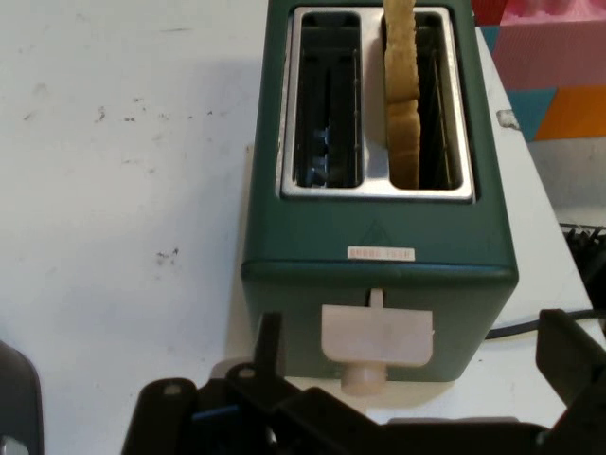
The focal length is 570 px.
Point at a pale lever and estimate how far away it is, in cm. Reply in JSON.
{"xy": [378, 334], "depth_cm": 26.2}
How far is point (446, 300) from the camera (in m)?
0.27
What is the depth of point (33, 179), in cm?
49.6
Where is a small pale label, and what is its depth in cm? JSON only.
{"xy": [381, 254], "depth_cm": 25.7}
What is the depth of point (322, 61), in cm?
38.0
